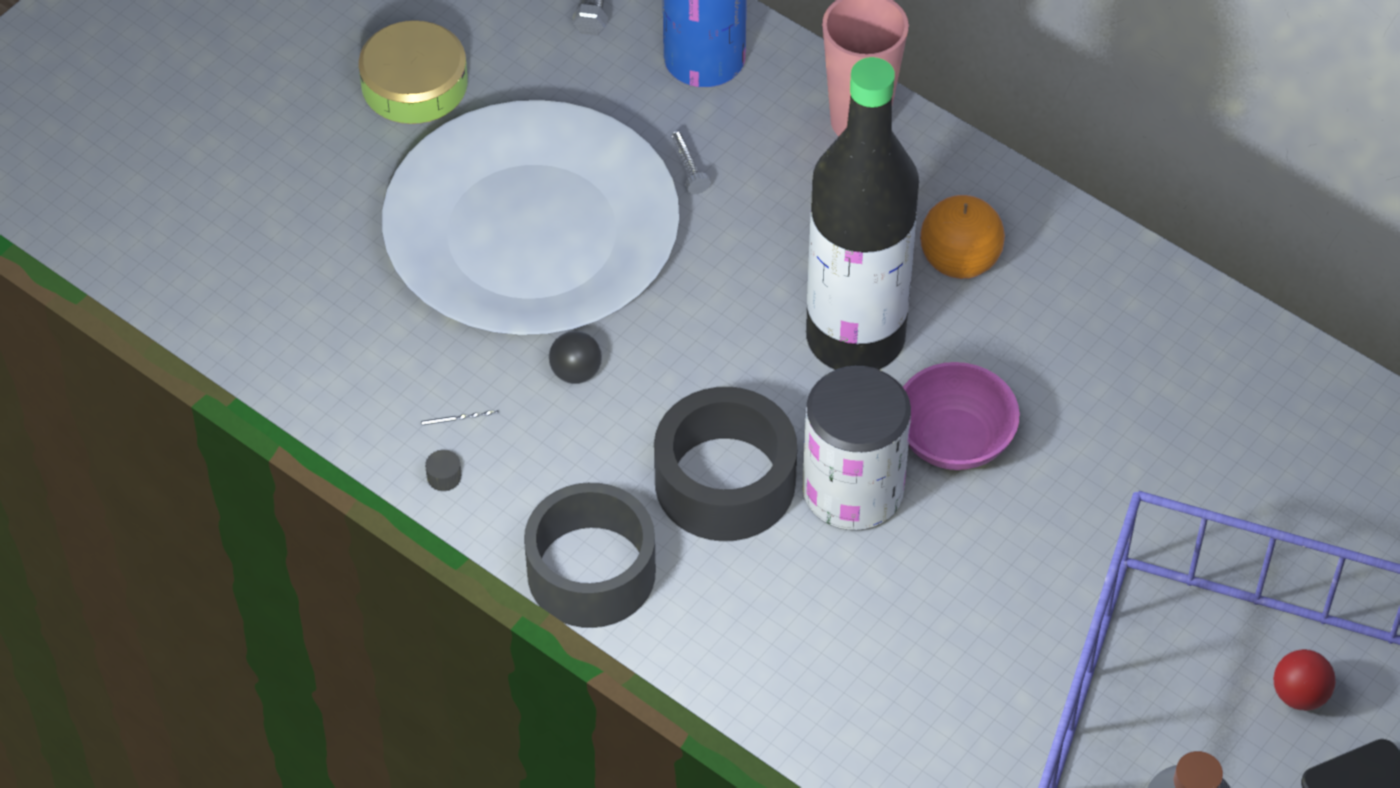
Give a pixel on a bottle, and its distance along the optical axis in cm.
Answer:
[862, 232], 227.5 cm

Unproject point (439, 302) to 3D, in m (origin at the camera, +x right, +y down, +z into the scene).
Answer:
(-0.197, -0.069, 2.429)

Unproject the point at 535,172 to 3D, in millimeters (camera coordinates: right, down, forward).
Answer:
(-129, -174, 2524)

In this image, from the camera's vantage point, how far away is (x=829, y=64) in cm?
248.1

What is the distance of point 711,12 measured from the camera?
2.500 m

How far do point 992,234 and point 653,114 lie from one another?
12.09 inches

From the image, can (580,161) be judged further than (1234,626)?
Yes

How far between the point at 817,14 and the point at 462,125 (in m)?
0.587

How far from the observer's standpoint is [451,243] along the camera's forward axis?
2484 mm

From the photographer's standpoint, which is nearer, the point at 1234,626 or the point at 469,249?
the point at 1234,626

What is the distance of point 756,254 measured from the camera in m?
2.482

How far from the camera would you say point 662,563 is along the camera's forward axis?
7.619ft

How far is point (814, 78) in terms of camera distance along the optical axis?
2.584m

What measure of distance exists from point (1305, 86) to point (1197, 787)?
0.788 m

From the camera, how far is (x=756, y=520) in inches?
91.29

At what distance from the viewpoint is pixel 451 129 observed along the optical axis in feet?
8.283

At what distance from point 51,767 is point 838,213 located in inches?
29.13

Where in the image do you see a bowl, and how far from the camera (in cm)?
(960, 415), 239.1 cm

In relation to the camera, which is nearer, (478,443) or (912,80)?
(478,443)
